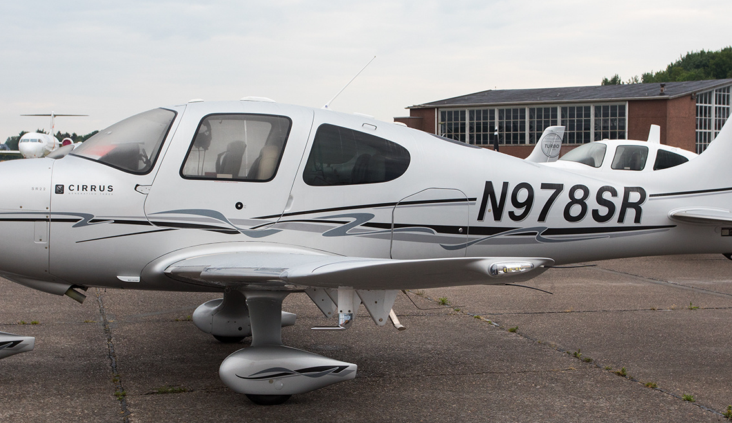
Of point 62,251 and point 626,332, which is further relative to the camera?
point 626,332

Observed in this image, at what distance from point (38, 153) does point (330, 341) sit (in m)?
34.4

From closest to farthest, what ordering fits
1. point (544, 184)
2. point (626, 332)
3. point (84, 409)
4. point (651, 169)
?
point (84, 409) < point (544, 184) < point (626, 332) < point (651, 169)

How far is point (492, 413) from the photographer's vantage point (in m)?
5.41

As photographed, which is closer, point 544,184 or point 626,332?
point 544,184

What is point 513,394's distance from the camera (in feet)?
19.3

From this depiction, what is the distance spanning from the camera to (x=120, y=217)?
228 inches

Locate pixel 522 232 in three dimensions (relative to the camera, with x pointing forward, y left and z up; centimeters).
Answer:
(652, -124, -16)

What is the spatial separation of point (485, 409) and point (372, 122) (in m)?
2.31

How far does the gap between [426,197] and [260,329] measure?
161 centimetres

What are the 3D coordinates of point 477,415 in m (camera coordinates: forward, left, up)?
(5.37, -0.73, -1.34)

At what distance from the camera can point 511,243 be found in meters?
6.52

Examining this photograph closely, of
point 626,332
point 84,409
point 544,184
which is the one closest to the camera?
point 84,409

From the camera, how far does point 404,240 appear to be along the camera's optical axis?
623cm

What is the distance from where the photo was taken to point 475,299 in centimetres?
1014

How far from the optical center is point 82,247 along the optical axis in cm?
580

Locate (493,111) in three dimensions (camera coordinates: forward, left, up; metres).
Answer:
(65.09, -10.03, 7.81)

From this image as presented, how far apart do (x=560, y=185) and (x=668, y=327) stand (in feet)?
9.15

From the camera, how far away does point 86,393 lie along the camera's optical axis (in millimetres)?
5765

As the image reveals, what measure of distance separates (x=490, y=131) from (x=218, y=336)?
195 ft

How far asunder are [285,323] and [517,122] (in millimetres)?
58818

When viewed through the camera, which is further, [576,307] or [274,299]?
[576,307]

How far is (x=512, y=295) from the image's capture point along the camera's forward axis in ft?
34.4
